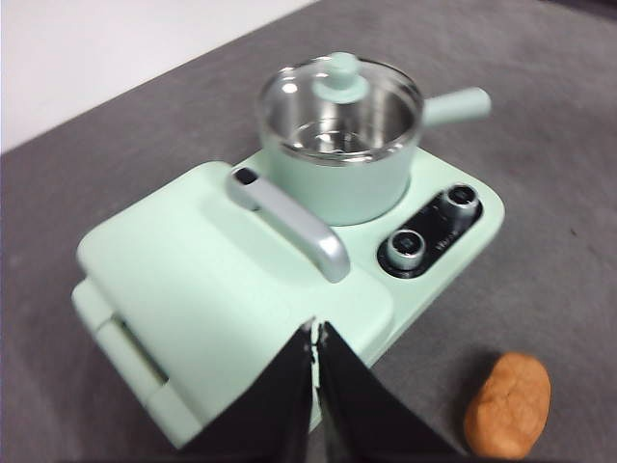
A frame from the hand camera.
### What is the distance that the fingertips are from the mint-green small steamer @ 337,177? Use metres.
0.260 metres

